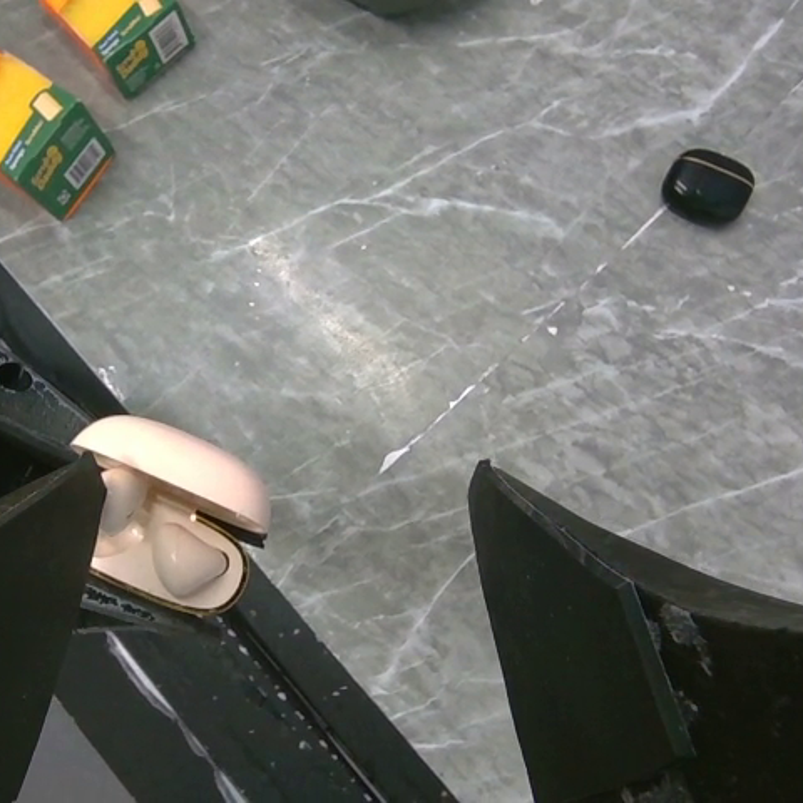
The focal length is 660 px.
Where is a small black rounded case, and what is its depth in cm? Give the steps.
Pixel: (710, 186)
Edges: (670, 169), (745, 206)
Size in the image = √((745 − 670)² + (206 − 169)²) = 84 px
Physical size ≈ 5.3 cm
Distance = focal length × physical size / size in the image = 660 × 5.3 / 84 = 41.6 cm
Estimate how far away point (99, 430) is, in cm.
15.9
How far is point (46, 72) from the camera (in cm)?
52.8
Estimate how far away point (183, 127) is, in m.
0.505
